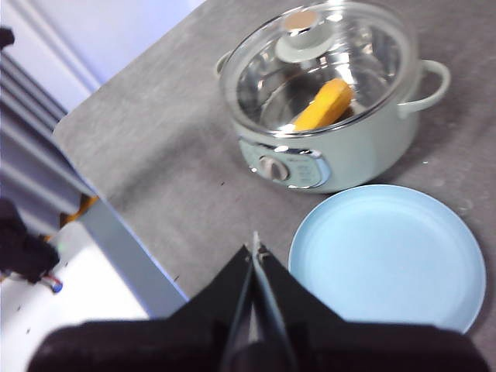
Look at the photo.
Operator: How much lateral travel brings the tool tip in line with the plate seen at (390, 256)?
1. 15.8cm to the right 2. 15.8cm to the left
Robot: 1. 15.8cm to the right
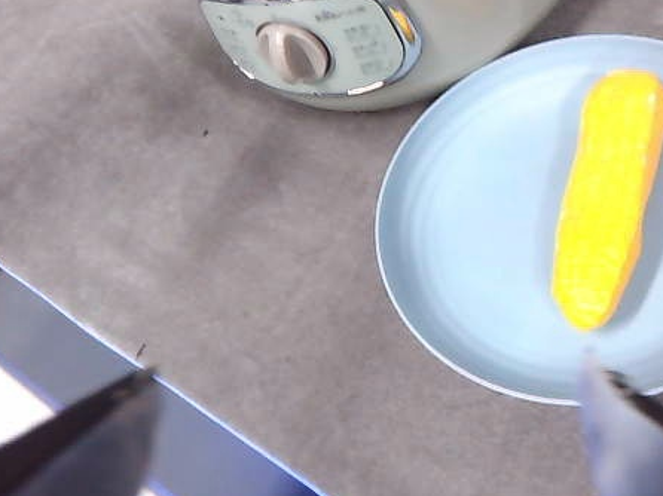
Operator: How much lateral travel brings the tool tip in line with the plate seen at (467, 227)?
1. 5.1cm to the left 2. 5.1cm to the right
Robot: 2. 5.1cm to the right
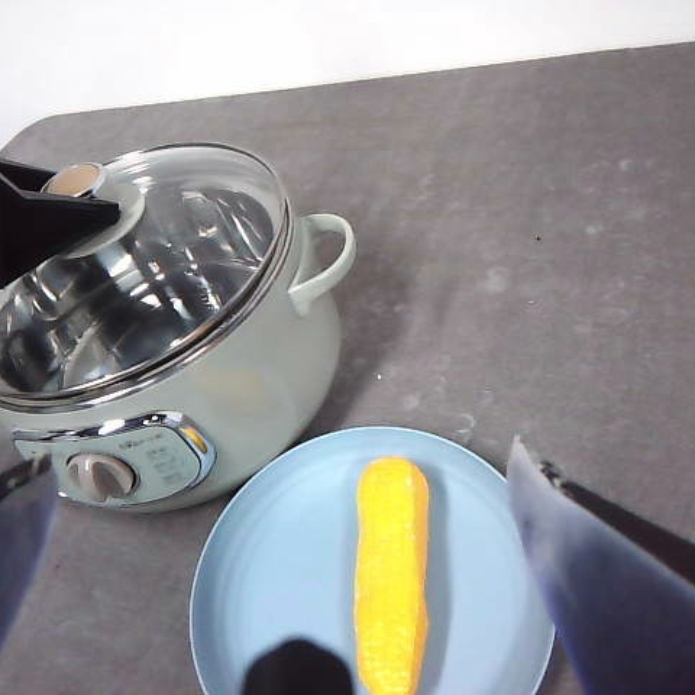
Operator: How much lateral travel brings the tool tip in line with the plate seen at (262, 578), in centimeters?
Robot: 1.5cm to the left
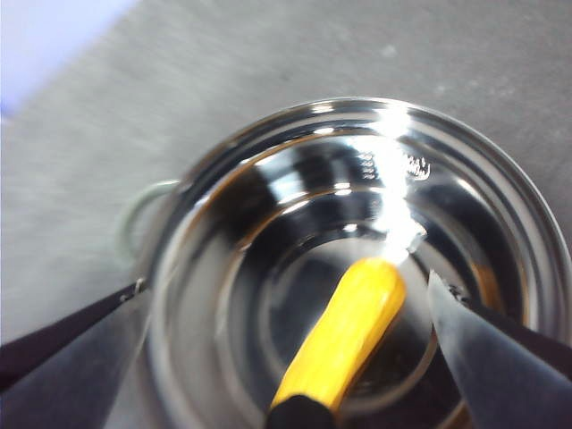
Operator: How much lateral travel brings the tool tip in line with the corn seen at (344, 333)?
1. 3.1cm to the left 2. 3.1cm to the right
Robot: 2. 3.1cm to the right
